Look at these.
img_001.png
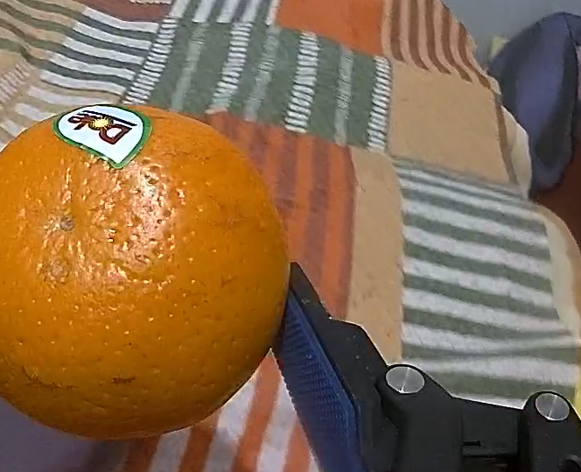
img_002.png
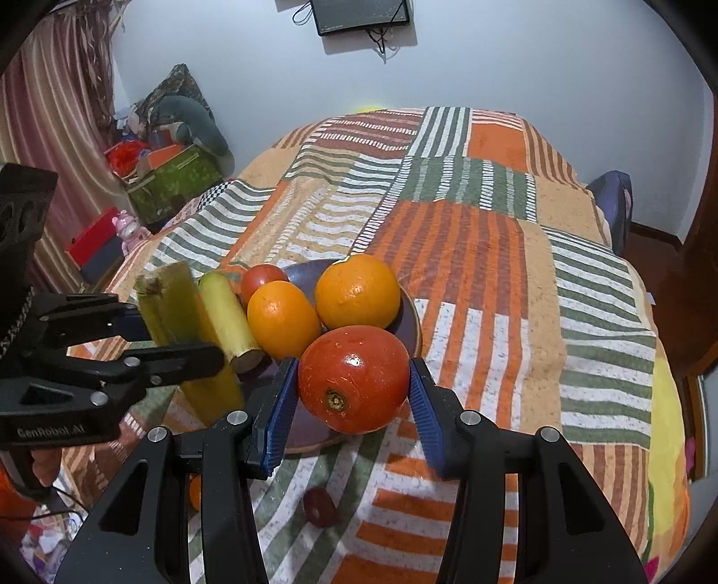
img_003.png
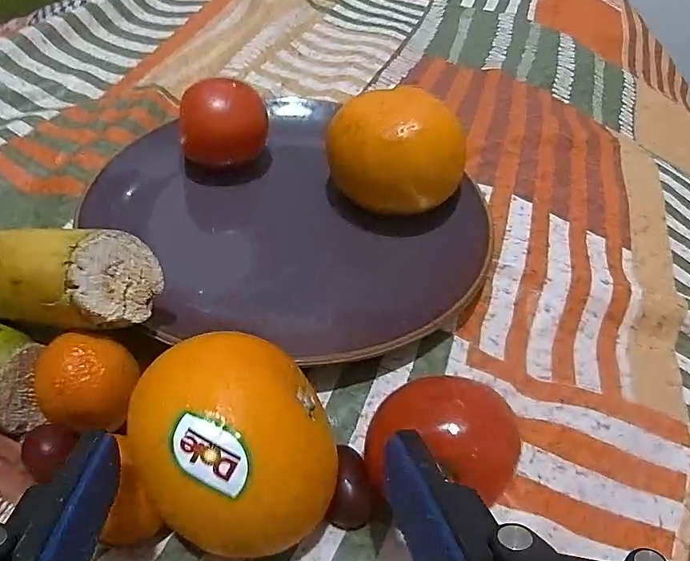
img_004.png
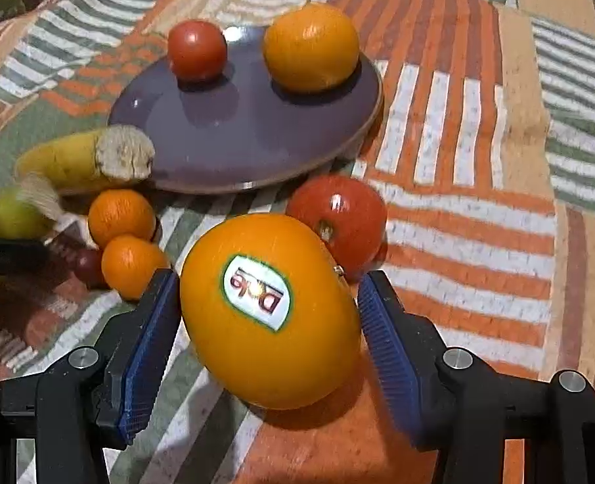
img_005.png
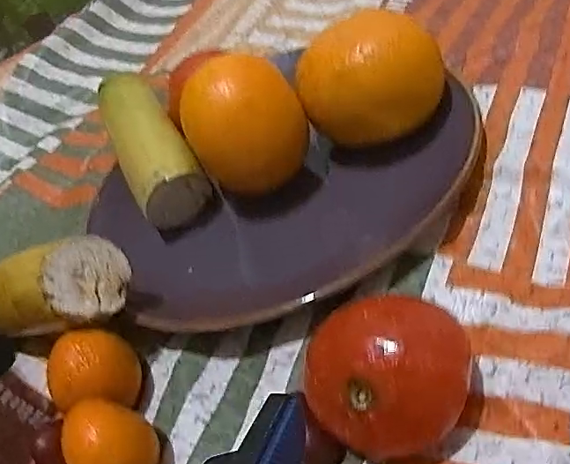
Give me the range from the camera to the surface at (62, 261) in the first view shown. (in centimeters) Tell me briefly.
Somewhere near 8 cm.

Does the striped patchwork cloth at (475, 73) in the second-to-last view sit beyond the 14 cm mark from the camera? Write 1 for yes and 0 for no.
1

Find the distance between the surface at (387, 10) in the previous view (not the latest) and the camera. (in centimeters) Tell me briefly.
33 cm.

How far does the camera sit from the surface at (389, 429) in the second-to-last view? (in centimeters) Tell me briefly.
Looks like 14 cm.

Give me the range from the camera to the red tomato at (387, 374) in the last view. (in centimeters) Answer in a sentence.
The red tomato at (387, 374) in the last view sits about 13 cm away.

